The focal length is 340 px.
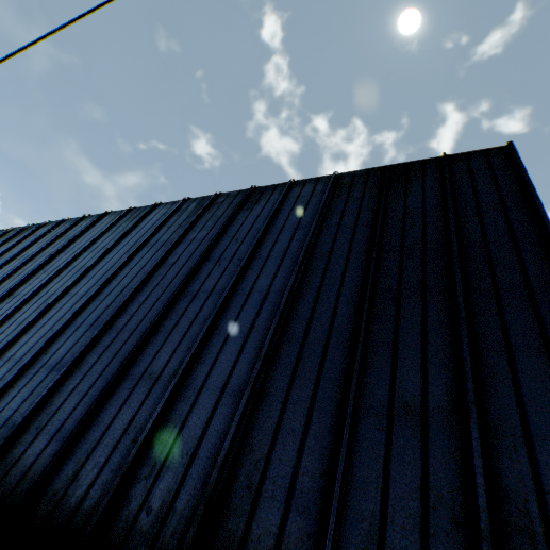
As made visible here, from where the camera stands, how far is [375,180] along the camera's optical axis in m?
9.17

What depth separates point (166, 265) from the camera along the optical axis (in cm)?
928

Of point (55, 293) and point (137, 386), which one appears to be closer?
point (137, 386)

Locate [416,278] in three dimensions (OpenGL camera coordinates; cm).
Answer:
(248, -5, -599)

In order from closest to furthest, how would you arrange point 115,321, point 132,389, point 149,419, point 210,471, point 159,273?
point 210,471, point 149,419, point 132,389, point 115,321, point 159,273

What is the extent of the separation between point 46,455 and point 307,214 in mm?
7258

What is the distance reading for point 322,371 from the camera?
5.17m

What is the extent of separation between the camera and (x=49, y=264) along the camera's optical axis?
12.2m

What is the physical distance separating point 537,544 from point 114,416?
5700 mm

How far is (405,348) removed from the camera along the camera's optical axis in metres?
5.02

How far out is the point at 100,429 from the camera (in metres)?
5.70

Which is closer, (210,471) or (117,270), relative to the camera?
(210,471)

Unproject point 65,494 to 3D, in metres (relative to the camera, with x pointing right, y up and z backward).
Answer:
(-3.02, -3.15, -5.01)

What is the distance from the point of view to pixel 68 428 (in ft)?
19.5

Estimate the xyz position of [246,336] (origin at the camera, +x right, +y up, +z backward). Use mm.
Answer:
(-519, -1113, -6240)

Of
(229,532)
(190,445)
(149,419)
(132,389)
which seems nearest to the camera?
(229,532)

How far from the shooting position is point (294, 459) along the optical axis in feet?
14.3

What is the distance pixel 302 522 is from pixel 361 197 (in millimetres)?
7046

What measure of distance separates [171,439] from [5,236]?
1755 centimetres

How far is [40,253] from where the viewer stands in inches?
525

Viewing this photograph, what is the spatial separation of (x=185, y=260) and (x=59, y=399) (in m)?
4.17

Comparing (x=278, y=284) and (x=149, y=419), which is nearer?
(x=149, y=419)

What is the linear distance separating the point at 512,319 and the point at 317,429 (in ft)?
10.2
